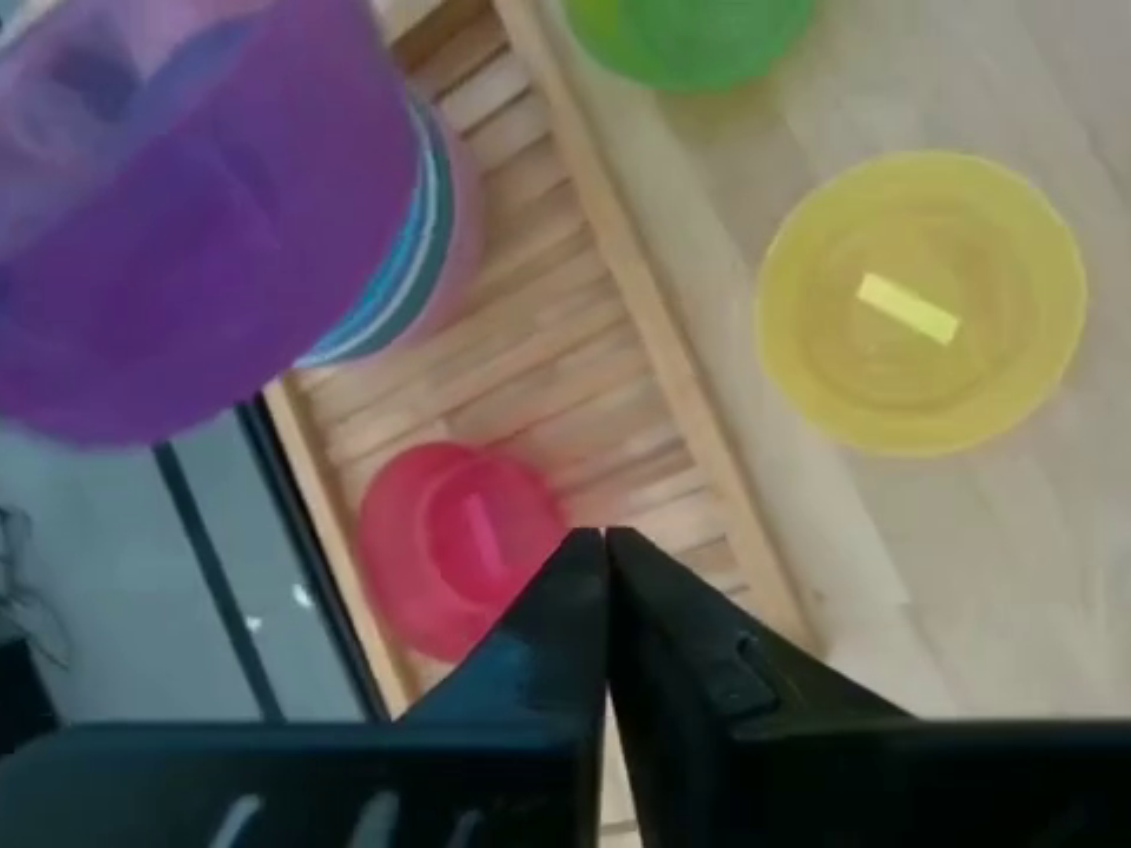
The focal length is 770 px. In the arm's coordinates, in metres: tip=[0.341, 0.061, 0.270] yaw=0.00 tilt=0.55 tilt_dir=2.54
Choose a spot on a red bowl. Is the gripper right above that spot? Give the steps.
Red bowl: at (453, 542)
Where the gripper would land: (841, 446)
Gap right in the image ≈ -0.212 m
Gap up in the image ≈ -0.061 m
Image right, in the arm's axes = (cos(yaw), sin(yaw)) = (cos(0.00), sin(0.00)) = (1.000, 0.000)
Image up, in the arm's axes = (-sin(yaw), cos(yaw)) = (0.000, 1.000)
Move = gap right × image right + gap up × image up = -0.212 × (1.000, 0.000) + (-0.061) × (0.000, 1.000) = (-0.212, -0.061) m
New position = tip + move = (0.341, 0.061) + (-0.212, -0.061) = (0.129, 0.000) m
Distance to move = √((-0.212)² + (-0.061)²) = 0.221 m
Lined up (within 0.02 m)? 0.221 ≥ 0.02, so no
